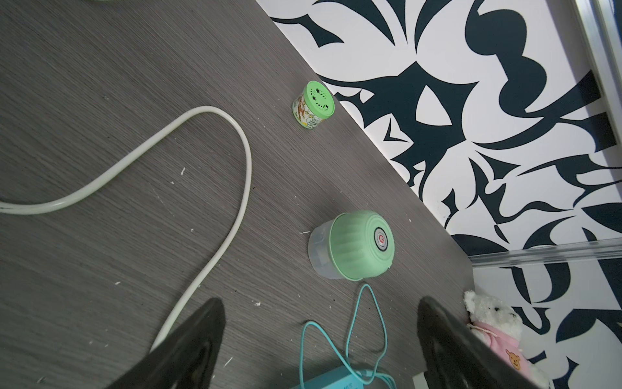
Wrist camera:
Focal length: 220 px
- Camera-to-spot at pixel (177, 15) range? Reply in plain English.
- It's 31.9 centimetres away.
- Roughly how far is the spot at pixel (177, 15) from the spot at pixel (509, 263) in the actual scene? Reply in plain English.
- ~109.6 centimetres
- Camera-wise, the spot at pixel (509, 263) or the spot at pixel (542, 114), which is closer? Reply in plain English.
- The spot at pixel (542, 114) sits closer.
- In this picture, how far from the camera is the spot at pixel (393, 280)? Reply in plain English.
- Estimated at 46.0 centimetres.
- Which of the spot at pixel (151, 280) and the spot at pixel (245, 181) is at the greater distance from the camera? Reply in plain English.
- The spot at pixel (245, 181), I'd say.
